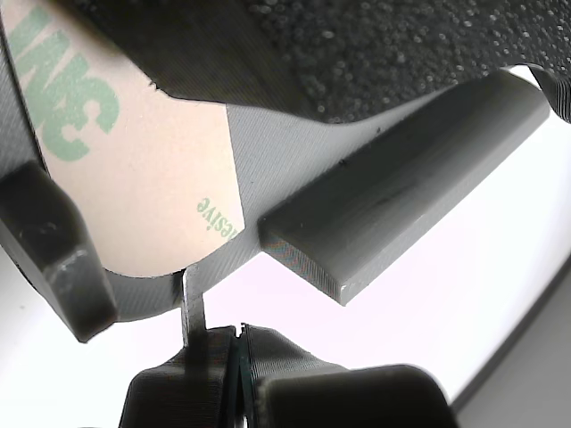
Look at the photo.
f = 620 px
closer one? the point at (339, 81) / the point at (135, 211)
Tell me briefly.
Should be the point at (339, 81).
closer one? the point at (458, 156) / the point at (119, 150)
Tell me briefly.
Should be the point at (119, 150).
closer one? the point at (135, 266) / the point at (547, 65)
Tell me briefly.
Should be the point at (547, 65).
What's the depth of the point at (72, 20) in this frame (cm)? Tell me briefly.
6.7 cm.
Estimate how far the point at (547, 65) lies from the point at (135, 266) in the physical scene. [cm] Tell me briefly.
Best guess: 6.9 cm.
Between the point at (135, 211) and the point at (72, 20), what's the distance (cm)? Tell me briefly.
About 3.4 cm.
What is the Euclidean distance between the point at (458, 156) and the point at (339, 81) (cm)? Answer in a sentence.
I get 7.9 cm.
